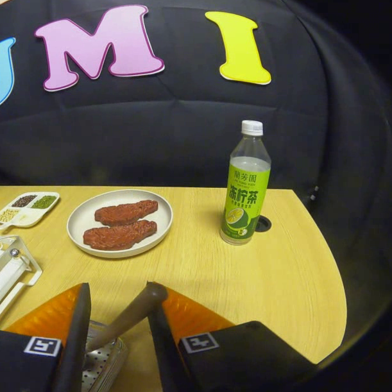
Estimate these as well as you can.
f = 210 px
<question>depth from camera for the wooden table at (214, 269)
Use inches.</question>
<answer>11.5 inches</answer>
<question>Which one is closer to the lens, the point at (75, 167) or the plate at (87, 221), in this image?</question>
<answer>the plate at (87, 221)</answer>
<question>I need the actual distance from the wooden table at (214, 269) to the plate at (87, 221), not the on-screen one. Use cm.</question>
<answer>26.0 centimetres</answer>
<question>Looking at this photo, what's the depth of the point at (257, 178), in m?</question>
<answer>0.285 metres</answer>
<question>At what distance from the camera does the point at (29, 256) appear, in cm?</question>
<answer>22.5 centimetres</answer>
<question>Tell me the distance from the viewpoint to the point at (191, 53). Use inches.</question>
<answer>17.2 inches</answer>
